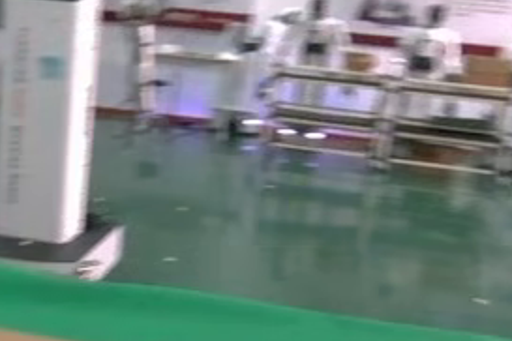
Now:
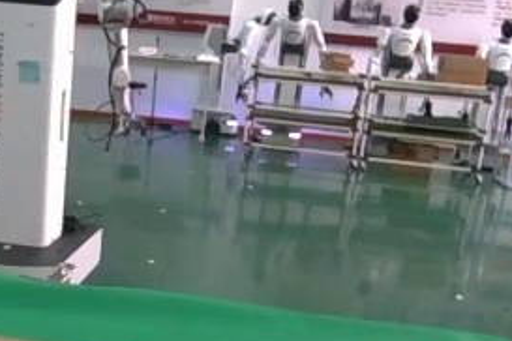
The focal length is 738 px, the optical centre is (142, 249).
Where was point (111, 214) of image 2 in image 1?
[131, 211]
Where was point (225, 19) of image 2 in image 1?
[248, 18]
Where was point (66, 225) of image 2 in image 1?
[88, 222]
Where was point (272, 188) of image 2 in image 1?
[292, 188]
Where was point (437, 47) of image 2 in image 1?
[462, 48]
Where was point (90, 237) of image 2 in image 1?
[112, 233]
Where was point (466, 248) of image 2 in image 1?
[487, 251]
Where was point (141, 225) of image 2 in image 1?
[160, 223]
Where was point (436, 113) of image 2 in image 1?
[459, 114]
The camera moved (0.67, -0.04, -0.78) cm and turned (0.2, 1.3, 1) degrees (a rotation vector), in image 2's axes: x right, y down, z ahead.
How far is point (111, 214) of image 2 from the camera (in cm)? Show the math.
Match in image 1: (131, 211)
Lens distortion: small
Without the rotation = (131, 211) rotated by (-0.2, -1.3, -1) degrees = (114, 214)
Shift in x = 114 - 111 = 3 px, too small to triangulate
Depth by eye ≈ 409.5 cm
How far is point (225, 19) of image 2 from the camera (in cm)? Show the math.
Match in image 1: (248, 18)
Lens distortion: small
Without the rotation = (248, 18) rotated by (-0.2, -1.3, -1) degrees = (227, 20)
Shift in x = 227 - 225 = 2 px, too small to triangulate
Depth by eye ≈ 629.3 cm
